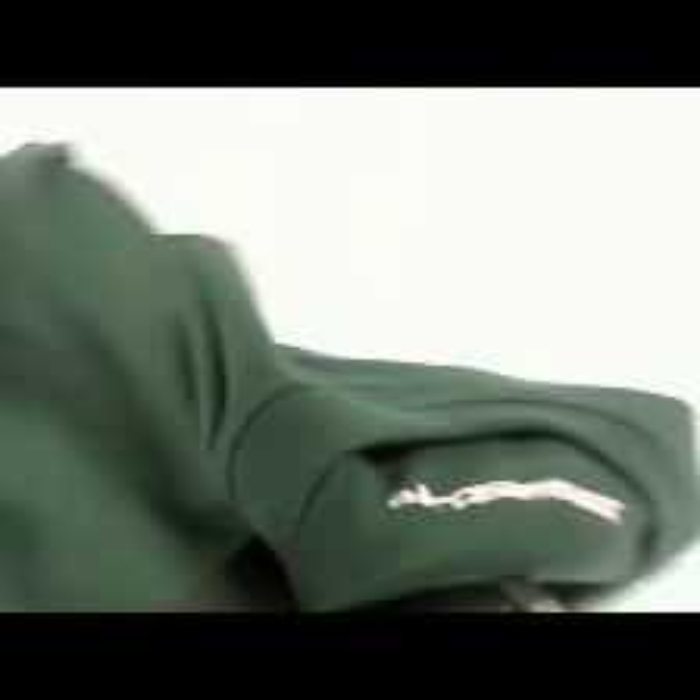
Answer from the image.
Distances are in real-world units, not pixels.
The distance of the point at (301, 339) from the point at (389, 192) is about 9.4 cm.
The segment joining the point at (464, 276) and the point at (698, 251) has a length of 11.6 cm.
The camera sees the point at (589, 245) at a depth of 37.5 cm.
The depth of the point at (698, 251) is 36.5 cm.
Straight-line distance, the point at (339, 317) to the point at (589, 245): 13.7 cm.
